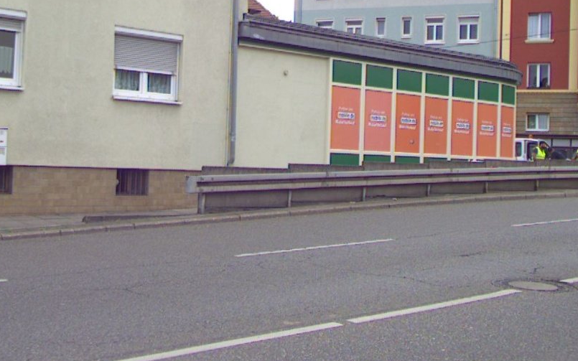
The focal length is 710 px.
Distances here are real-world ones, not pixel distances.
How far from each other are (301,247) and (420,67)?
1161 cm

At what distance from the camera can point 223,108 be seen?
1548 cm

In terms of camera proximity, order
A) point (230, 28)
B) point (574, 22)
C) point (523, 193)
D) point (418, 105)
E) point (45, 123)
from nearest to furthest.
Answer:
1. point (45, 123)
2. point (230, 28)
3. point (523, 193)
4. point (418, 105)
5. point (574, 22)

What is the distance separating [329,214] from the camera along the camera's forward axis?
1319cm

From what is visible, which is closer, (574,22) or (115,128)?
(115,128)

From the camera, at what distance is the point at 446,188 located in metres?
17.9

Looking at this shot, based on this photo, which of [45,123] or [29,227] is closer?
[29,227]

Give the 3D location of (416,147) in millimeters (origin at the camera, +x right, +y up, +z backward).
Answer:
(3381, 875, -19974)

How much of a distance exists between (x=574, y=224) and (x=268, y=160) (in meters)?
6.59

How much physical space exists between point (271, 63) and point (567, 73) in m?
38.6

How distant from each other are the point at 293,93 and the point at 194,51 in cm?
298

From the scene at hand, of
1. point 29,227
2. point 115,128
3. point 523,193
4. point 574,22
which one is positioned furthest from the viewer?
point 574,22

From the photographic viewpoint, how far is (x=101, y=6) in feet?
43.8

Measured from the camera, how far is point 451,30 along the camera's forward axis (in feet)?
168

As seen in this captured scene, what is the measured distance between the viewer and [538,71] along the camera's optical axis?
55.3 meters

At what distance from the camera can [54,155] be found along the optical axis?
1287cm

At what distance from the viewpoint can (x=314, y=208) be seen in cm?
1428

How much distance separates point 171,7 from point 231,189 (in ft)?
13.1

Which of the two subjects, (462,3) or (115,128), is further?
(462,3)

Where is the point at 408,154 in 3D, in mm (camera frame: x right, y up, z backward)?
(3105, 689, -19680)

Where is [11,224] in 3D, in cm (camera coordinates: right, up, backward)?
(-425, -68, -1043)

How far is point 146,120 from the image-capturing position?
1419 centimetres

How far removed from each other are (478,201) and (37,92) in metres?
9.56
